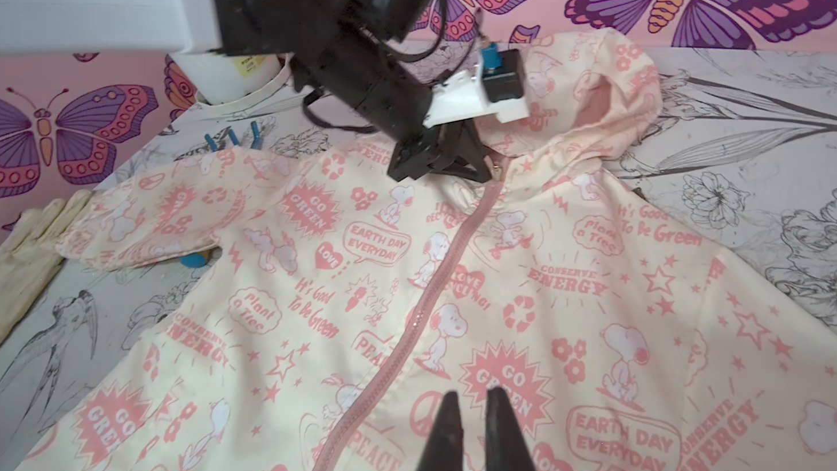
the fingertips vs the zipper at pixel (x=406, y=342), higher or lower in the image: lower
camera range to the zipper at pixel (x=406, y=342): 327 millimeters
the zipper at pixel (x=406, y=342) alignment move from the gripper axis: 58 millimeters to the left / 163 millimeters down
